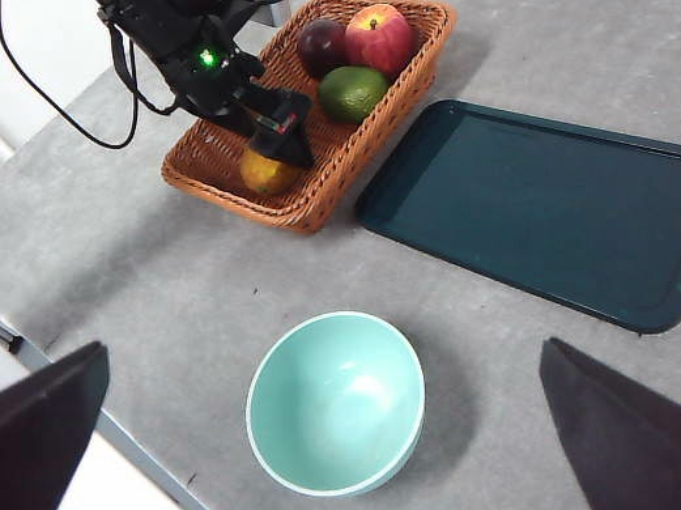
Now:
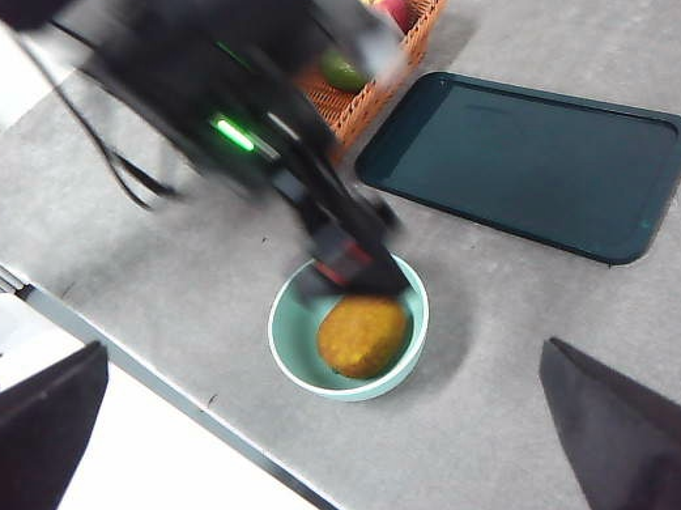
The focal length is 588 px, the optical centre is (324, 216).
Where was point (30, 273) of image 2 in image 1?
[17, 323]
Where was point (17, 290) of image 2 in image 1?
[8, 342]
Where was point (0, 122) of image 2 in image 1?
[13, 139]
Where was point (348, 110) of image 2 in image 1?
[345, 148]
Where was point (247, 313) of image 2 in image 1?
[234, 377]
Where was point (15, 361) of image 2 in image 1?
out of view
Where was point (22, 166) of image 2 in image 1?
[17, 203]
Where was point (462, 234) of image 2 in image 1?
[471, 291]
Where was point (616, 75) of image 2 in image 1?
[647, 103]
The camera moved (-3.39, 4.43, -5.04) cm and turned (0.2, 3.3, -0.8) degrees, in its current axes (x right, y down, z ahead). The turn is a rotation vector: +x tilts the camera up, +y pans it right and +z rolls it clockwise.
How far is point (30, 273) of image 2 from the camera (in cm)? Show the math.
Same point in image 1: (17, 323)
Lens distortion: small
Corrected for the turn = (17, 323) rotated by (-0.2, -3.3, 0.8) degrees = (-29, 324)
Disparity in x = -29 − 30 = -59 px
Pixels from centre = -29 − 324 = -353 px
Depth = (focal length × move right − pixels from centre × move ahead) ÷ disparity = (588 × (-3.39) − (-353) × (-5.04)) ÷ (-59) = (-1993.32 − 1779.12) ÷ (-59) = -3772.44 ÷ (-59) = 63.9 cm
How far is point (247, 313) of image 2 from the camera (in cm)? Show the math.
Same point in image 1: (234, 377)
Lens distortion: small
Corrected for the turn = (234, 377) rotated by (-0.2, -3.3, 0.8) degrees = (197, 379)
Disparity in y = 379 − 313 = 66 px
Pixels from centre = 379 − 216 = 163 px
Depth = (focal length × move down − pixels from centre × move ahead) ÷ disparity = (588 × 4.43 − 163 × (-5.04)) ÷ 66 = (2604.84 − (-821.52)) ÷ 66 = 3426.36 ÷ 66 = 51.9 cm
